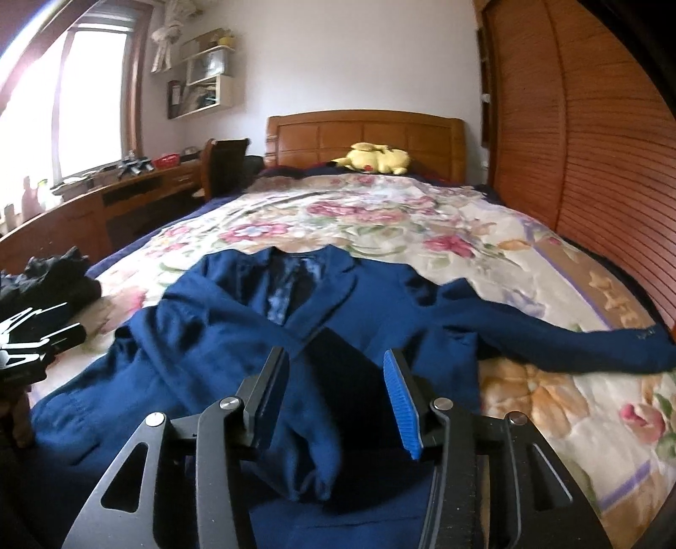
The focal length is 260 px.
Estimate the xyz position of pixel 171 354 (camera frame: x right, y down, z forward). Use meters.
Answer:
(-0.184, 0.074, 0.243)

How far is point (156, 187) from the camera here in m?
1.243

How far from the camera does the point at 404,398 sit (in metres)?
0.077

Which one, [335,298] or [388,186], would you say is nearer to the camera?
[335,298]

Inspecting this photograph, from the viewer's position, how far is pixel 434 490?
43 mm

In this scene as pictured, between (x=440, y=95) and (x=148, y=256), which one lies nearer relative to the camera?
(x=148, y=256)

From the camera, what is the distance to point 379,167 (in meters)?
1.444

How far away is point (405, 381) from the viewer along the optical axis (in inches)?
3.29

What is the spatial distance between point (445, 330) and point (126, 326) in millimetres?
417

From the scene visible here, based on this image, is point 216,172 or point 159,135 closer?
point 216,172

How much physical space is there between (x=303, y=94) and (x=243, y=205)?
1.198 m

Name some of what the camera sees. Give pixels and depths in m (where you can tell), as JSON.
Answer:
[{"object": "desk", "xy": [105, 198]}, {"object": "floral bedspread", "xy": [422, 219], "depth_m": 0.778}, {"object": "outstretched sleeve", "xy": [570, 342]}]

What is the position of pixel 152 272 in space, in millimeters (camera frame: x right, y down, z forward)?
(-419, -37, 486)

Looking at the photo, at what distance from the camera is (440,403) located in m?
0.070

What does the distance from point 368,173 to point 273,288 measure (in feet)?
4.277

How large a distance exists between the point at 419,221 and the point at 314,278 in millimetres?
473

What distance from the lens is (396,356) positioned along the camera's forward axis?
0.100 m

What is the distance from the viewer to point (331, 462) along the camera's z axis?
12.6 cm
